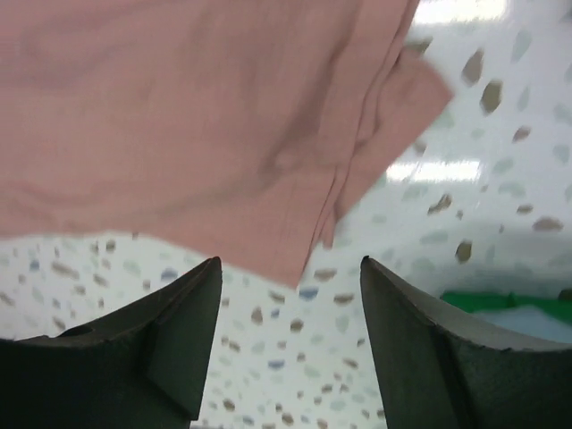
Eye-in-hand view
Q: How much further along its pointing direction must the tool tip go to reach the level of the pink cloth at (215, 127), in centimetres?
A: Close to 14.2 cm.
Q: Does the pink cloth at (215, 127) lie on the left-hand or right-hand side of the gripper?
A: left
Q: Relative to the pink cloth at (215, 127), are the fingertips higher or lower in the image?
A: In the image, the fingertips appear lower than the pink cloth at (215, 127).
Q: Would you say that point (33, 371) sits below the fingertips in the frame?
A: Yes.
